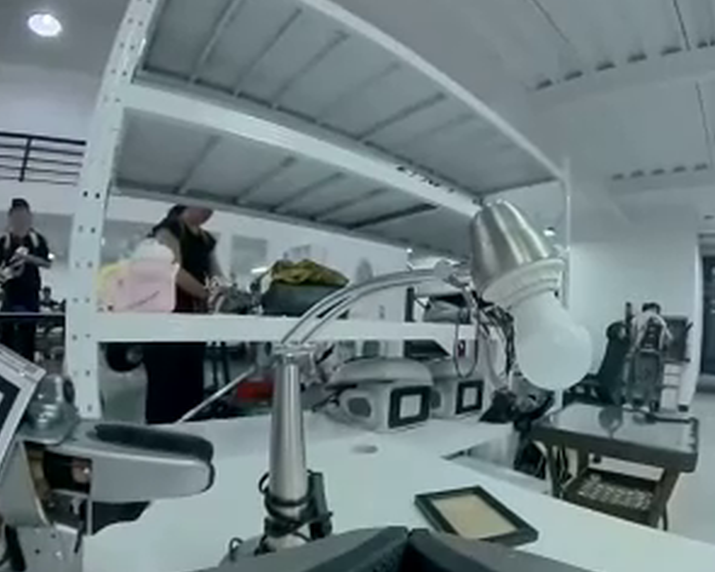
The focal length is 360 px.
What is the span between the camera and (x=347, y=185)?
3.691 feet

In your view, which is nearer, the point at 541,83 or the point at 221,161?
the point at 221,161

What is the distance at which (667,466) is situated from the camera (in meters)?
0.832

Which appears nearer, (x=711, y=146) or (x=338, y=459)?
(x=338, y=459)

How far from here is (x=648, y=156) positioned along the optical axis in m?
2.960

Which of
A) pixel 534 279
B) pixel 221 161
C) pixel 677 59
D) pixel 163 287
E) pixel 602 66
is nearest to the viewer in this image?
pixel 534 279

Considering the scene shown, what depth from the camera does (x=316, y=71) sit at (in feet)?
3.834

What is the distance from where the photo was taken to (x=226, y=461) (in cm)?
62.5

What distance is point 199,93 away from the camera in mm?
1246

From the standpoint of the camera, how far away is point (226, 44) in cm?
103.6

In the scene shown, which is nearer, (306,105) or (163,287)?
(163,287)

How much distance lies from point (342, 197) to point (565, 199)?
1292 mm

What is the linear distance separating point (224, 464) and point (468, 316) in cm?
87.9

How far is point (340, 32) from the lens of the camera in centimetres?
97.8

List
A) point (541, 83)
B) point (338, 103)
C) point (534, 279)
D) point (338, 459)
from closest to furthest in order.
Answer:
point (534, 279)
point (338, 459)
point (338, 103)
point (541, 83)

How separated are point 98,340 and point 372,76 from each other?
3.608ft

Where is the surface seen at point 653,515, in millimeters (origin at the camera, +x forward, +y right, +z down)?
(852, 1009, 771)

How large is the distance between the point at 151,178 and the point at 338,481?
102.2 cm

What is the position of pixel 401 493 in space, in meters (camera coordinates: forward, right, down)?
(0.509, 0.062, 0.323)

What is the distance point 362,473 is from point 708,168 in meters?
4.531

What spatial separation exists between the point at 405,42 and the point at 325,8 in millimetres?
1682

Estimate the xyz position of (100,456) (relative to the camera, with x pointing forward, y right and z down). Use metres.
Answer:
(0.205, -0.174, 0.105)

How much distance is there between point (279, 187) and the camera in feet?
3.844
